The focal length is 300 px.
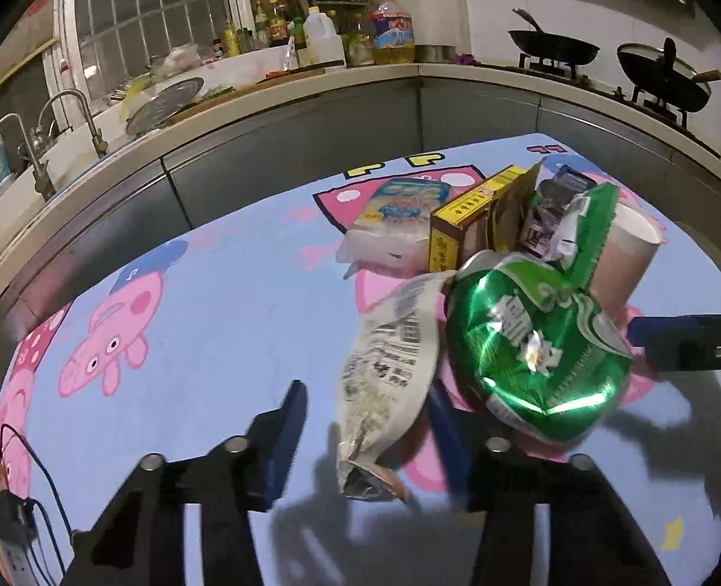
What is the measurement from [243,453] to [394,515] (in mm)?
92

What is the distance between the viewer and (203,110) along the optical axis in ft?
1.528

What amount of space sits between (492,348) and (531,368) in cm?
2.1

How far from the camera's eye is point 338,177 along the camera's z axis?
0.364 meters

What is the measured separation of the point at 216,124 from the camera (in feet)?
1.468

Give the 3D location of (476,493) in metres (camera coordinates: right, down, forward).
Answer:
(0.030, 0.050, 0.059)

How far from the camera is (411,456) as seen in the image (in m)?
0.135

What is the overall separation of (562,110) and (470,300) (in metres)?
0.739

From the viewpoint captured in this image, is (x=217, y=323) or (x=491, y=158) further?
(x=491, y=158)

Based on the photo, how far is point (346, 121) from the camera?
0.662 meters

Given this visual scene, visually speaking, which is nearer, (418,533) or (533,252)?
(418,533)

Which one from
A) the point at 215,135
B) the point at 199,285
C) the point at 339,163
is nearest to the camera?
the point at 199,285

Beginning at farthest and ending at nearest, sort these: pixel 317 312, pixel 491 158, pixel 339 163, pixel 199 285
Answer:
pixel 339 163 > pixel 491 158 > pixel 199 285 > pixel 317 312

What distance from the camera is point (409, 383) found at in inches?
4.69

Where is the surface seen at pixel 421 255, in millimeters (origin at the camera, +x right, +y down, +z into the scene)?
(41, -26, 200)

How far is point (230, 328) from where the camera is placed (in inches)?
8.23

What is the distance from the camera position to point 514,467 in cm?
6.1

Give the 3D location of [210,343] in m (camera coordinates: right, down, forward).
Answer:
(-0.111, 0.036, 0.201)

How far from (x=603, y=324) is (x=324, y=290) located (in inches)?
7.35

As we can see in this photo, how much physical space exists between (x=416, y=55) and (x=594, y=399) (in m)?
1.272

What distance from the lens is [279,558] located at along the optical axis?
0.328ft

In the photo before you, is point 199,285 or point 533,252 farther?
point 199,285

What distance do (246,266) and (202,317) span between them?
63 mm
